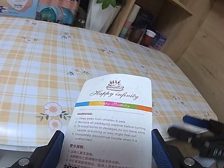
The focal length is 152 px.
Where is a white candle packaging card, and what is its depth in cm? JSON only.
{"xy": [106, 137], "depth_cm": 10.2}
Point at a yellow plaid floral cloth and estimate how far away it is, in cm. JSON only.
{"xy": [13, 66], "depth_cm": 34.6}
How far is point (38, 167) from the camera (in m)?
0.067
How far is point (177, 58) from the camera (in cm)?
101.0
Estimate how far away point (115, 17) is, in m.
0.804
